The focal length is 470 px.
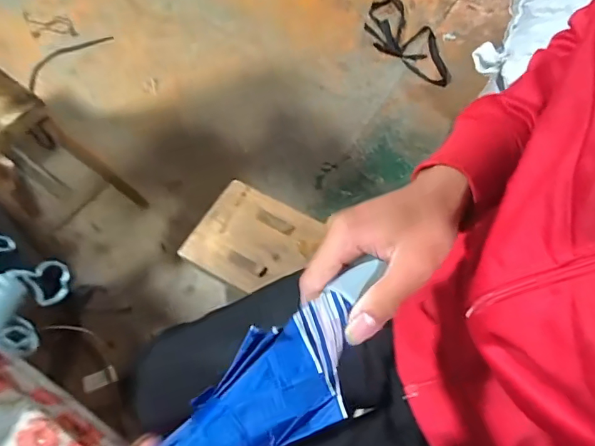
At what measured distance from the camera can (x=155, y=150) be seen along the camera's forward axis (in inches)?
57.41

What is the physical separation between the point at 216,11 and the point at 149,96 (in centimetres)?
38.5

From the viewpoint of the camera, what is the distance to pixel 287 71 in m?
1.642

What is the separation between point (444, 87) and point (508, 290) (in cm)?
136.5

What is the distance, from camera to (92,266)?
1.360 metres

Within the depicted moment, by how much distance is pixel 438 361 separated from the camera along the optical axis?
0.431 meters

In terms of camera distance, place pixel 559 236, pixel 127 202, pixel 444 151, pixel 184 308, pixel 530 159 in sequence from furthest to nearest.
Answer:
1. pixel 127 202
2. pixel 184 308
3. pixel 444 151
4. pixel 530 159
5. pixel 559 236

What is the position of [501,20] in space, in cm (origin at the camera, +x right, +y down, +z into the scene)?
(72.2, -71.6, 161.0)

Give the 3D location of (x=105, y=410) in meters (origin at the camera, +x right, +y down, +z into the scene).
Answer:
(-0.452, 0.443, 1.154)

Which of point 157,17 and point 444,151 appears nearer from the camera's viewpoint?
point 444,151

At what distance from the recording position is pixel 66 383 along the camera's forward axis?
3.872 ft

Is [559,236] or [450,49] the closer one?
[559,236]

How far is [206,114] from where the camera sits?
1.542 metres

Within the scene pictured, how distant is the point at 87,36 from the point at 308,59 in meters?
0.746

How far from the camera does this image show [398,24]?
63.45 inches

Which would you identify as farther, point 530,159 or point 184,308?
point 184,308

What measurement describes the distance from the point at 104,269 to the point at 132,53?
2.396 feet

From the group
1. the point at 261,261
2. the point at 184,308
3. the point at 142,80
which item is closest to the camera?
the point at 261,261

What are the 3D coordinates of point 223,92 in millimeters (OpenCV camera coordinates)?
(-243, -433, 1578)

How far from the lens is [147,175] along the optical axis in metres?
1.417

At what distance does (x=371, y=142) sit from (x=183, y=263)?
0.661 metres

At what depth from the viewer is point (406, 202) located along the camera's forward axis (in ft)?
1.106

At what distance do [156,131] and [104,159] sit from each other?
17.8 cm
